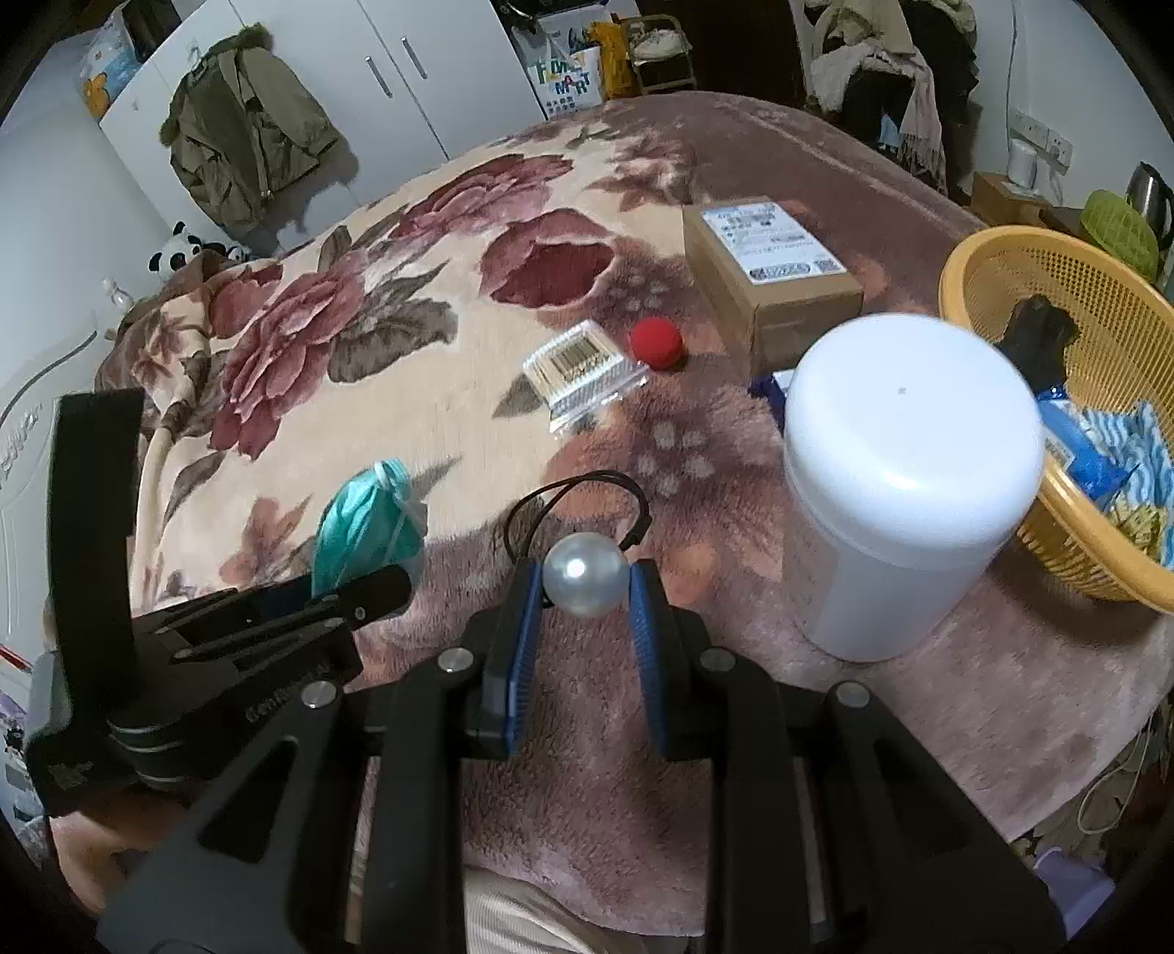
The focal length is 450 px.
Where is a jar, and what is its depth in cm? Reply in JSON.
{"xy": [904, 478], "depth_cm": 10.2}
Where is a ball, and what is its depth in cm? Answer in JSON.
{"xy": [658, 343], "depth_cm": 31.7}
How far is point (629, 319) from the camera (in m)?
0.387
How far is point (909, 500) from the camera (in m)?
0.099
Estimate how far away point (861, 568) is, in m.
0.123
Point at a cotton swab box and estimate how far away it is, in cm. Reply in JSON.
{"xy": [584, 369], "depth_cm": 33.8}
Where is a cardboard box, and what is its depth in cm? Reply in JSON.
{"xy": [771, 276], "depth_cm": 26.5}
